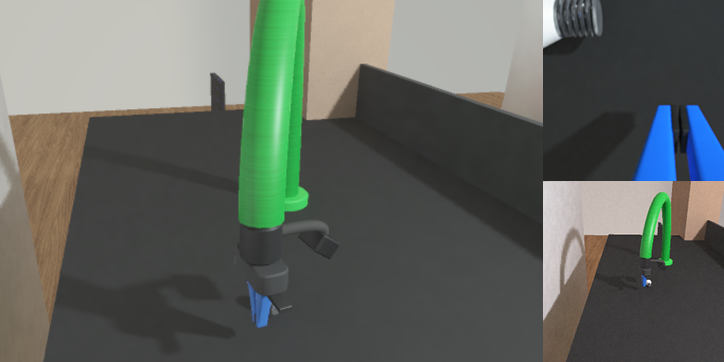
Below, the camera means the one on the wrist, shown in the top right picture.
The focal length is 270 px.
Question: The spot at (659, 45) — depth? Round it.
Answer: Roughly 5 inches

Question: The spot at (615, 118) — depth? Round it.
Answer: Roughly 6 inches

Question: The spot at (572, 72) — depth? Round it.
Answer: Roughly 5 inches

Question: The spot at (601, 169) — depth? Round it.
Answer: Roughly 7 inches

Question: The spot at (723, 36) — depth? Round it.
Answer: Roughly 4 inches

